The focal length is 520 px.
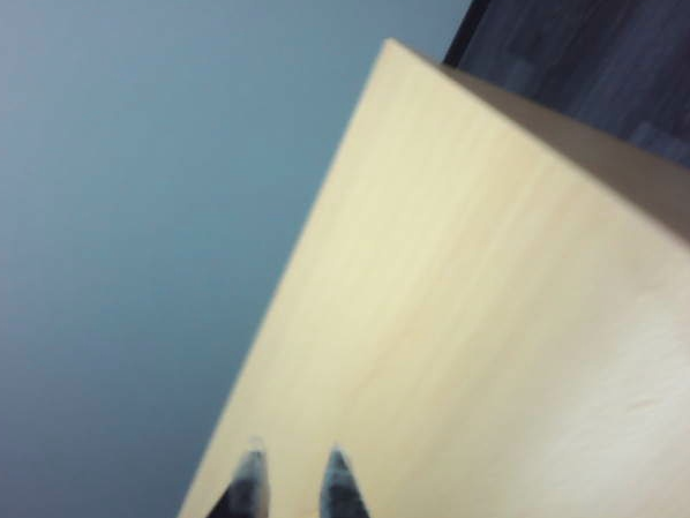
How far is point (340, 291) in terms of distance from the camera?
0.38 m

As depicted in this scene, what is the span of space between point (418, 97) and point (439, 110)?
0.03 meters

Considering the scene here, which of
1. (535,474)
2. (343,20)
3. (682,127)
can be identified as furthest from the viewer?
(343,20)

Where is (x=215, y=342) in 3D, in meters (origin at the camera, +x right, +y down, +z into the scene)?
(-0.448, 0.287, 1.817)

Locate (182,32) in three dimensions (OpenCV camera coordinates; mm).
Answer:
(-380, -530, 1236)

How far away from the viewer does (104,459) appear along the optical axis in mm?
1985

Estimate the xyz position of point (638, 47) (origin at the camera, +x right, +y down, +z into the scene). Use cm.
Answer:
(60.5, -43.5, 108.1)

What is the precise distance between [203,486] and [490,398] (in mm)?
455

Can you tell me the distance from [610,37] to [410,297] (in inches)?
44.49

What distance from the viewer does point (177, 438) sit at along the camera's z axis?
2057mm

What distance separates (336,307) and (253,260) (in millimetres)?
1318

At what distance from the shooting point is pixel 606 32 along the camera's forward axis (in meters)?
1.16

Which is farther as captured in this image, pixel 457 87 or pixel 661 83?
pixel 661 83

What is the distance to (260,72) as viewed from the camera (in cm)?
134.9

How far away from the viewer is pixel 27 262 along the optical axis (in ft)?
4.64

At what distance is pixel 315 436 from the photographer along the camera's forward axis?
366 mm

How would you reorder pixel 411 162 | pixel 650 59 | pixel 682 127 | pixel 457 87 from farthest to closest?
pixel 650 59 > pixel 682 127 > pixel 411 162 > pixel 457 87

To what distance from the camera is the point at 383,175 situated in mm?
353

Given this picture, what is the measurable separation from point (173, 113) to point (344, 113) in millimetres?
463

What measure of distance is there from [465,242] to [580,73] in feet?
3.72

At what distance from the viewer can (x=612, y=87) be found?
3.684 ft

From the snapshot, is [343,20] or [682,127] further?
[343,20]

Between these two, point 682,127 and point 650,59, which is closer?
point 682,127
